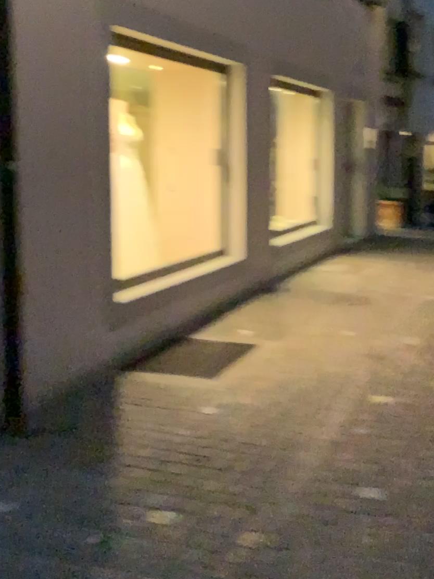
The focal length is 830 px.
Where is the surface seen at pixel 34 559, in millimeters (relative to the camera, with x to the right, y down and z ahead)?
(-586, 861, 2760)

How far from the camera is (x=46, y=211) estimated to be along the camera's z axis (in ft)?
14.6

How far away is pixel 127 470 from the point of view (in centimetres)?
352

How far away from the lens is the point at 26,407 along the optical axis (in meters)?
4.31

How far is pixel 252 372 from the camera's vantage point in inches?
196

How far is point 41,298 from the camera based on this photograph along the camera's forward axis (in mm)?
4453

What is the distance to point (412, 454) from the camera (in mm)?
3617

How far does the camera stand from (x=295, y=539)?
2.91m

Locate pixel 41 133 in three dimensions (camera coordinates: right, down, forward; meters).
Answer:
(-0.93, -0.82, 4.37)

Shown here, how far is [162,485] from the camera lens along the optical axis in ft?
11.0

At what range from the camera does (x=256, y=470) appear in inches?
139
